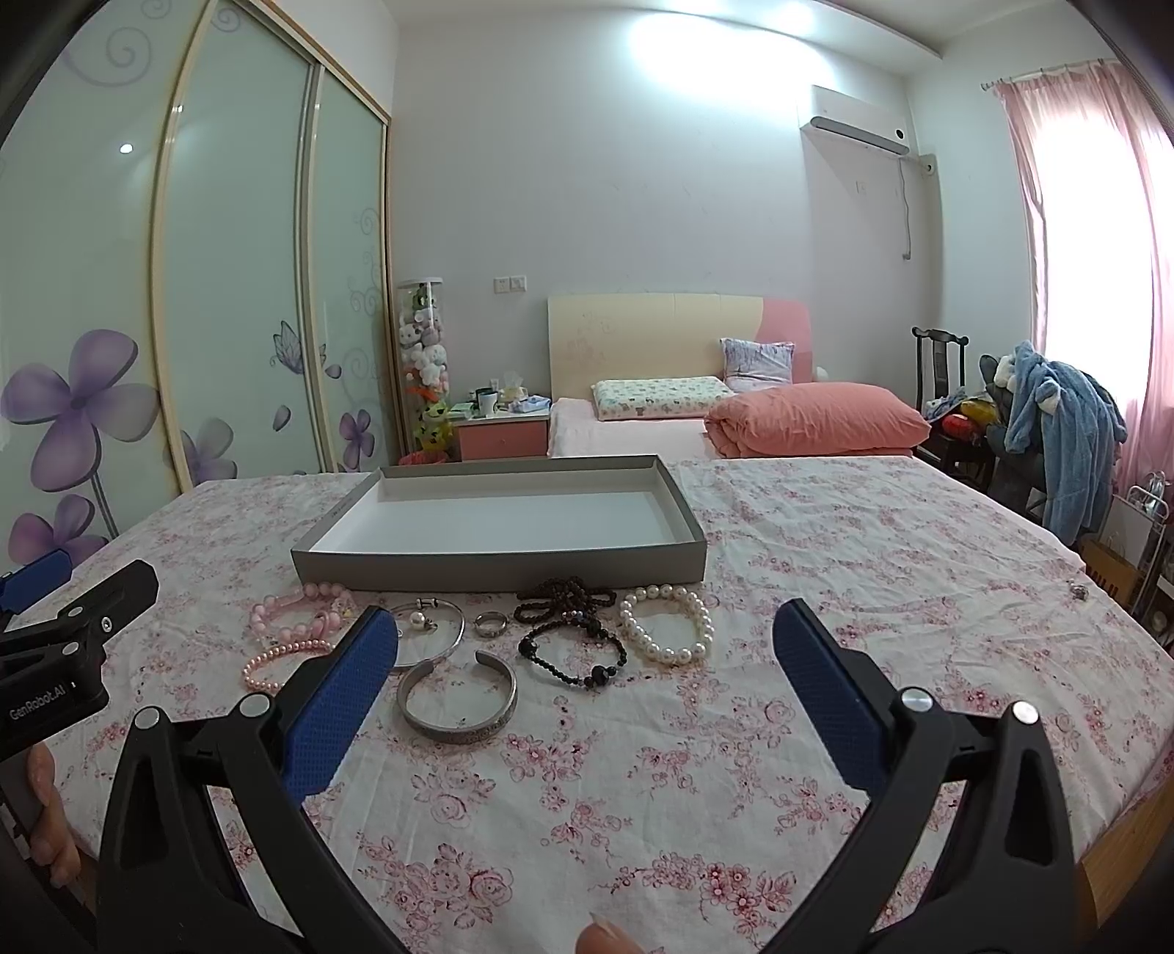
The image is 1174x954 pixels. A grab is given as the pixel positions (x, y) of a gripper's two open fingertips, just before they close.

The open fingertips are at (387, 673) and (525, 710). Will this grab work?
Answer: Yes

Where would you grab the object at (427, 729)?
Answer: [[421, 751], [489, 647]]

